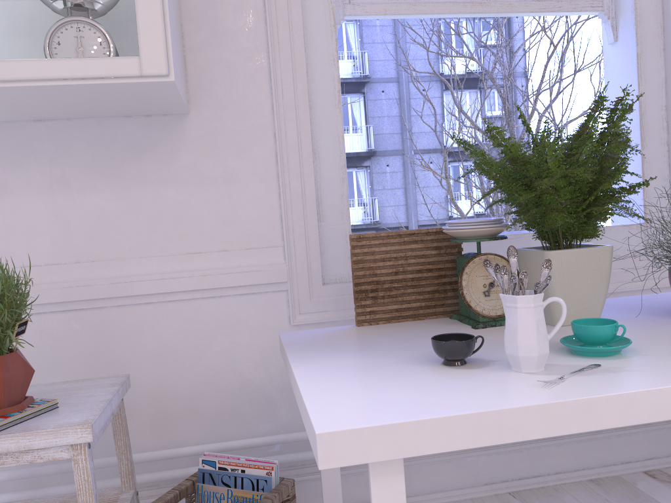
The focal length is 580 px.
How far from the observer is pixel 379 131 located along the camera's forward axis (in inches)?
204

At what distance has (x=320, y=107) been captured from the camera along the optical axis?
179 cm

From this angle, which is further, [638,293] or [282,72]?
[638,293]

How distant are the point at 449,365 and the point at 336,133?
976 mm

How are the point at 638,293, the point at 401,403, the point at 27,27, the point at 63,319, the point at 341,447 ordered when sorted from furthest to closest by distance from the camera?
the point at 638,293
the point at 63,319
the point at 27,27
the point at 401,403
the point at 341,447

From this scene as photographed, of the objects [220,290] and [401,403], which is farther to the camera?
[220,290]

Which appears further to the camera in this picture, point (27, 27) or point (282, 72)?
point (282, 72)

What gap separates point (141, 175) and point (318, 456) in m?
1.17

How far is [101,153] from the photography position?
65.4 inches

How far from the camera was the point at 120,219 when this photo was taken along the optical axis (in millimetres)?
1675

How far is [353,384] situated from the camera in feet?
3.19

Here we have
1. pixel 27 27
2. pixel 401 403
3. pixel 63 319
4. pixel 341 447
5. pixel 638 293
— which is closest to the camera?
pixel 341 447

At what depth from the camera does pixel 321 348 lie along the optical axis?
1.26 metres

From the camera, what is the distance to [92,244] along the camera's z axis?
167cm

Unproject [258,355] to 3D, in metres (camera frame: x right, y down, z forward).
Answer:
(-0.23, 0.31, 1.76)

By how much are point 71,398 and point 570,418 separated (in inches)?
41.9

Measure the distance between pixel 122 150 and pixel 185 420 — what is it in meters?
0.81

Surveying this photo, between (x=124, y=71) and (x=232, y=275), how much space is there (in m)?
0.65

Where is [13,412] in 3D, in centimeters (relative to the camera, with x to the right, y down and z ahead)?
(-65, 33, 118)

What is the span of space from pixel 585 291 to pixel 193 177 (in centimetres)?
110

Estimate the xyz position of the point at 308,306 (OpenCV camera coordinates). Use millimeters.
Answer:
(-83, 166, 1768)

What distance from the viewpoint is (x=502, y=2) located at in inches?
77.7

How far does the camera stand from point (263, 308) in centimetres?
175
